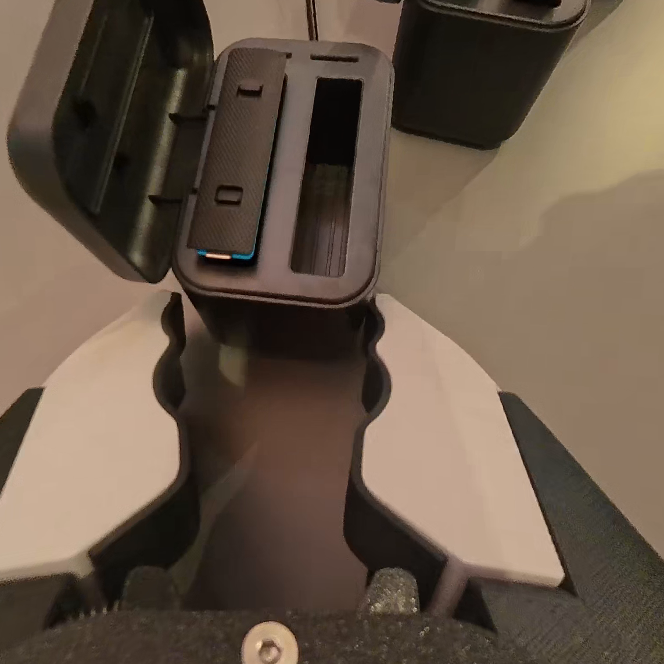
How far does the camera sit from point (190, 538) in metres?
0.075

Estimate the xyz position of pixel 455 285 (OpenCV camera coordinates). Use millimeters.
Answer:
(39, -15, 159)

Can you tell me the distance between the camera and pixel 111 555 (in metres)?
0.060

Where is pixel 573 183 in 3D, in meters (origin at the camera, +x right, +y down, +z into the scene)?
(0.082, -0.051, 0.174)

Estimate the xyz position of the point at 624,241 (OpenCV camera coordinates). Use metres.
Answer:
(0.094, -0.030, 0.168)

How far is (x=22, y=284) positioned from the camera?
0.150 m

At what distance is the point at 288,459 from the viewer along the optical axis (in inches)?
5.46

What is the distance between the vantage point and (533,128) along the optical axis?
0.180 meters

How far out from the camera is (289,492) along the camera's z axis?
0.446 feet

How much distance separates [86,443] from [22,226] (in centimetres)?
12.4

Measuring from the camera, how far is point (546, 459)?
82mm

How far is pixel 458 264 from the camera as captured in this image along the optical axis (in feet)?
0.531

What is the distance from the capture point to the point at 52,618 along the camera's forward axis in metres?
0.052

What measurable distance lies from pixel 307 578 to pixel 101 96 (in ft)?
0.414
